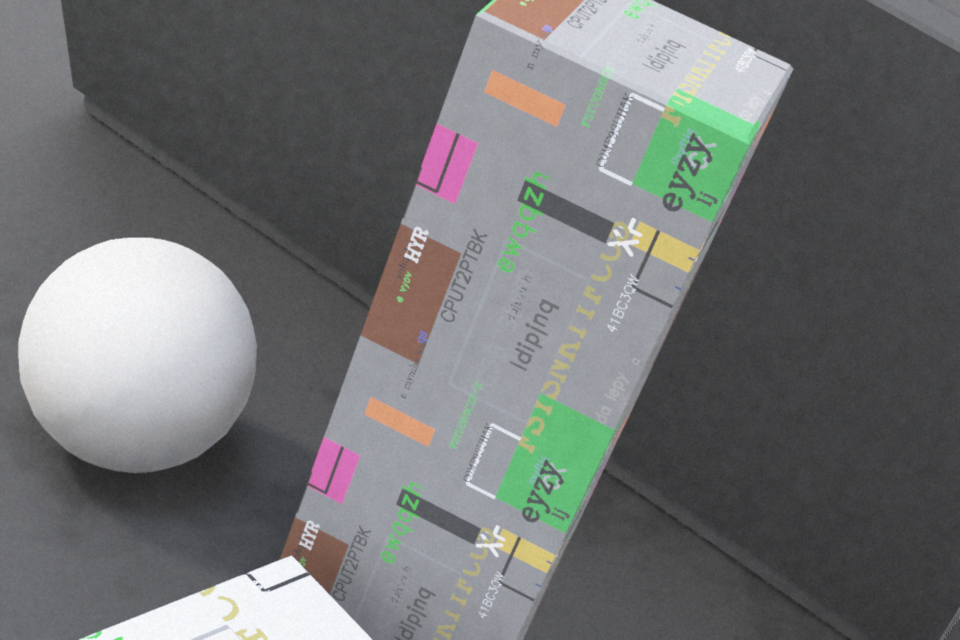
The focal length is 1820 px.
The width across the ball works out to 55 mm.
From where the picture was taken, the laptop is about 424 mm away.
